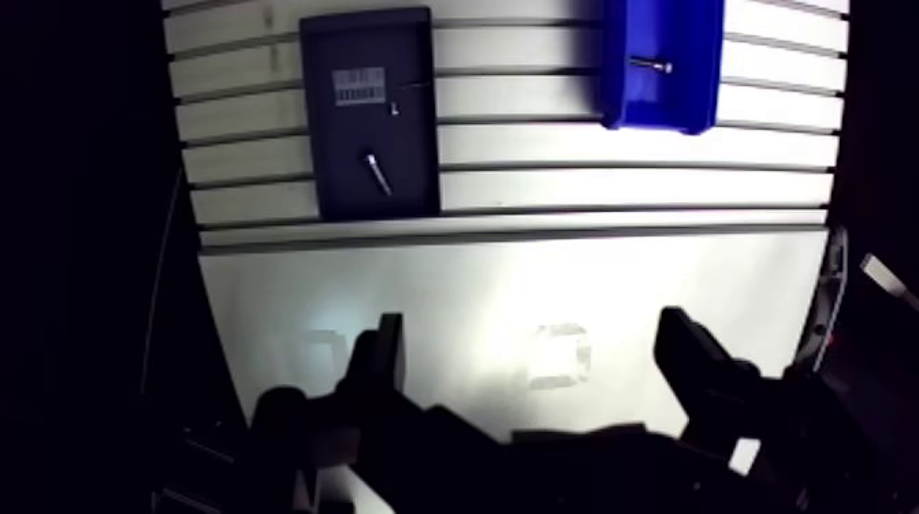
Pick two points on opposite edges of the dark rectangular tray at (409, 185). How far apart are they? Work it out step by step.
True size ≈ 12.8 cm
Edges: (307, 118), (435, 111)
Size in the image = √((435 - 307)² + (118 - 111)²) = 128 px
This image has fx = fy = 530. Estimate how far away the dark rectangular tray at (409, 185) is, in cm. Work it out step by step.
Distance = focal length × true size / size in the image = 530 × 12.8 / 128 = 53.0 cm
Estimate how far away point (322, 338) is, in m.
0.613
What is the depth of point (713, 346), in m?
0.136
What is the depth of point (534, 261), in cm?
57.2
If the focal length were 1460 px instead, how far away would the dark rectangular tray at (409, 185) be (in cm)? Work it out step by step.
Distance = focal length × true size / size in the image = 1460 × 12.8 / 128 = 146.0 cm
